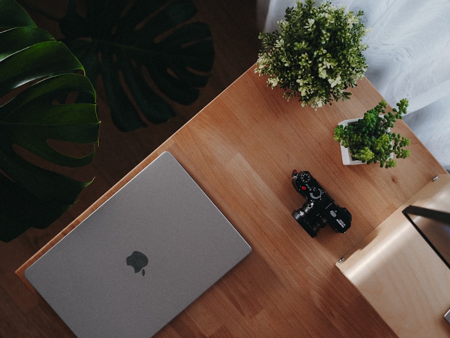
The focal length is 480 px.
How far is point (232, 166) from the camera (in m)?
0.82
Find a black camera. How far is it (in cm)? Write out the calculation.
Location: (318, 207)
Opposite edges: (292, 174), (339, 232)
Size in pixels = √((339 - 292)² + (232 - 174)²) = 75 px
Real size ≈ 12.3 cm
Distance = focal length · real size / size in pixels = 480 · 12.3 / 75 = 78.7 cm
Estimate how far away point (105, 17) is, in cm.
95.7
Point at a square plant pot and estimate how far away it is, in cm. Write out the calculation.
Location: (347, 152)
Opposite edges: (349, 118), (351, 165)
Size in pixels = √((351 - 349)² + (165 - 118)²) = 47 px
Real size ≈ 7.7 cm
Distance = focal length · real size / size in pixels = 480 · 7.7 / 47 = 78.6 cm
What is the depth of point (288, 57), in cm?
72.8
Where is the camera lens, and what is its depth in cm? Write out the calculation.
Location: (309, 219)
Opposite edges: (300, 208), (318, 231)
Size in pixels = √((318 - 300)² + (231 - 208)²) = 29 px
Real size ≈ 4.9 cm
Distance = focal length · real size / size in pixels = 480 · 4.9 / 29 = 81.1 cm
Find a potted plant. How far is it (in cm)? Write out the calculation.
Location: (373, 137)
Opposite edges: (341, 150), (406, 111)
Size in pixels = √((406 - 341)² + (150 - 111)²) = 76 px
Real size ≈ 11.8 cm
Distance = focal length · real size / size in pixels = 480 · 11.8 / 76 = 74.5 cm
